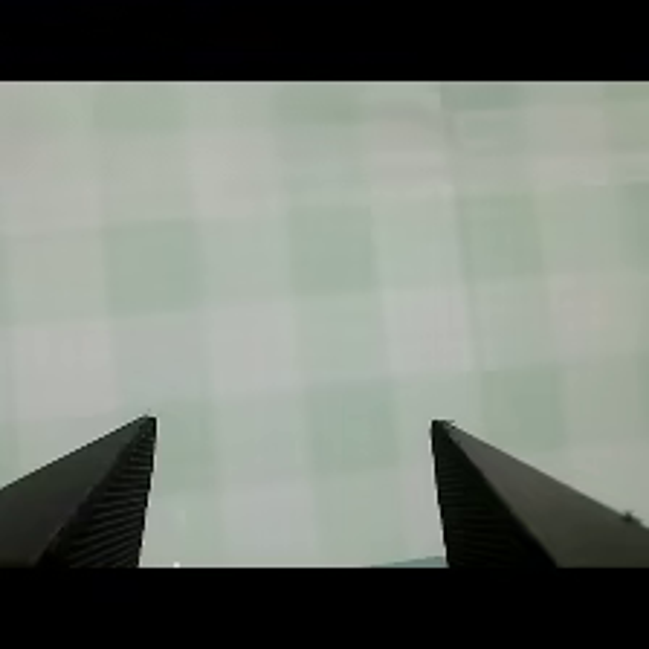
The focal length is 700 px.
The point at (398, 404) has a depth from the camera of 301 mm.
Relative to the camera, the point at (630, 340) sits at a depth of 317 mm.
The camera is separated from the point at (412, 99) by 312 mm.
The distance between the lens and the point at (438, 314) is 306 mm.
